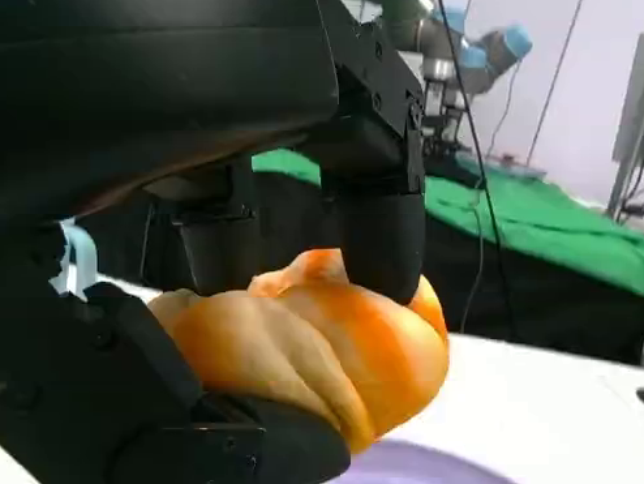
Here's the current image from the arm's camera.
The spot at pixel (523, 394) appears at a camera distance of 41.2 centimeters.
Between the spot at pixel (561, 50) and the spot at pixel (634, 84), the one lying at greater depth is the spot at pixel (561, 50).
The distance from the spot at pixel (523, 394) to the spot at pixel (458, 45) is 84.1 centimeters.
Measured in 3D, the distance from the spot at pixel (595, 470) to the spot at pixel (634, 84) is 127.0 centimeters.
